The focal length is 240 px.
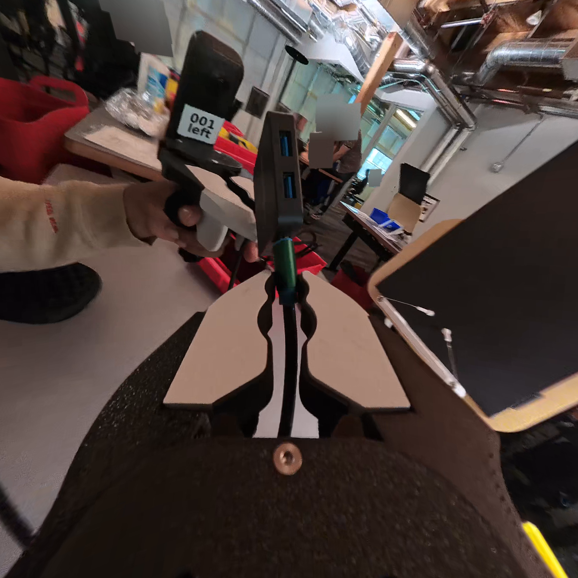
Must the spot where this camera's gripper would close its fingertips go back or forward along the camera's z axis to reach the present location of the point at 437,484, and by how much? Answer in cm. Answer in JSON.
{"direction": "back", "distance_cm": 9.8}

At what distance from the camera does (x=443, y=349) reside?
1.329 feet

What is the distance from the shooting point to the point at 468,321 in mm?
403

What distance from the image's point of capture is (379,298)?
0.500m

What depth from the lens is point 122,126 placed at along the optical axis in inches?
34.33

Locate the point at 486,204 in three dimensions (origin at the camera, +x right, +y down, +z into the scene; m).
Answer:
(0.381, -0.162, 0.468)

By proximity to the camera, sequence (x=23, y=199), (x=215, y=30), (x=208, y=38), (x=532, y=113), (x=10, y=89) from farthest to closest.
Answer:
(x=215, y=30) > (x=532, y=113) > (x=10, y=89) > (x=23, y=199) > (x=208, y=38)

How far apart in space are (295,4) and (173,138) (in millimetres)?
6807

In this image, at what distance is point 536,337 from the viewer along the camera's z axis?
13.71 inches

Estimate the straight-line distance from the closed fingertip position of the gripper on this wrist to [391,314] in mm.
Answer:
387

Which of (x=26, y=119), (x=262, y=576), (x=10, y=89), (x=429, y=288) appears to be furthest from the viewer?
(x=26, y=119)

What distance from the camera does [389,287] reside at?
51.0 cm

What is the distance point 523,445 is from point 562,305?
2.175 meters

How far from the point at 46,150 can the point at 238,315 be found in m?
0.891

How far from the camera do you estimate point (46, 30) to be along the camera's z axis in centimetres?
276.3

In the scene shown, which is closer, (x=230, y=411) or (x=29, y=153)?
(x=230, y=411)

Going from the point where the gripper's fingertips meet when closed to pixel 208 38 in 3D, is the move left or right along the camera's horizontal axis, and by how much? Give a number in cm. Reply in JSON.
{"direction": "left", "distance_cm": 6.1}

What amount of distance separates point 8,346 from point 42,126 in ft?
2.130

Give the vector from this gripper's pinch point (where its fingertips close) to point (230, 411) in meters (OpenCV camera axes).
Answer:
(-0.015, 0.041, -0.079)

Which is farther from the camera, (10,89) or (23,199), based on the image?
(10,89)

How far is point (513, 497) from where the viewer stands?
1429 millimetres

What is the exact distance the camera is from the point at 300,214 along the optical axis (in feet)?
0.369

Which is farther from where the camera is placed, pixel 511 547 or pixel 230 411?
pixel 230 411

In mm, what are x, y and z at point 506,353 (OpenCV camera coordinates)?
(322, 95, 359)

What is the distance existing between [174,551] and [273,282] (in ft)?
0.316

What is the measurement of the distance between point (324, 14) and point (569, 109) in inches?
162.24

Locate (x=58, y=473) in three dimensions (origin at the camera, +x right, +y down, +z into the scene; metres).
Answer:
(-0.215, 0.172, 0.226)
